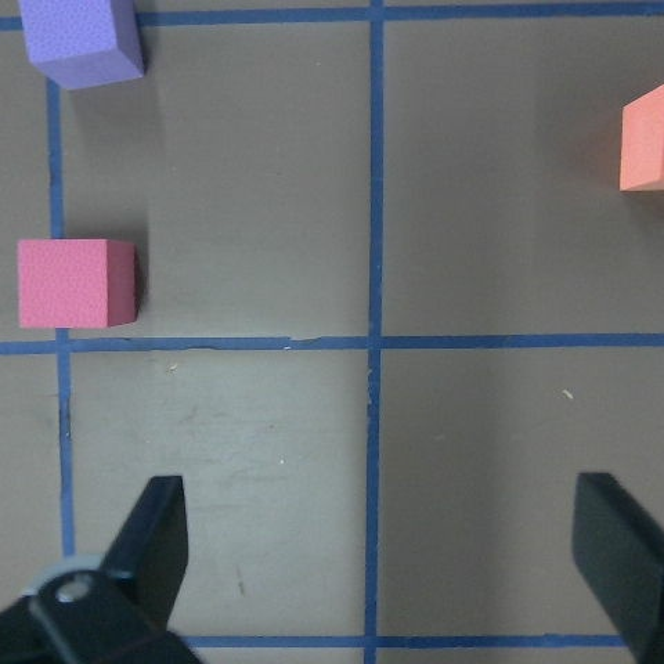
**Question:** Does the pinkish-red block at x=76, y=284 measure less than 20 cm from side to side? (Y/N)
**Answer:** Y

**Question:** distance from camera to the purple block at x=82, y=38? (in centimetres) No need to be exact.
**Answer:** 41 cm

**Question:** What distance separates the pinkish-red block at x=76, y=284 from the camera? (in centimetres) No need to be exact.
**Answer:** 44 cm

**Question:** Between the pinkish-red block at x=76, y=284 and the purple block at x=82, y=38, how far is it? (in centimetres) No need to be exact.
**Answer:** 16 cm

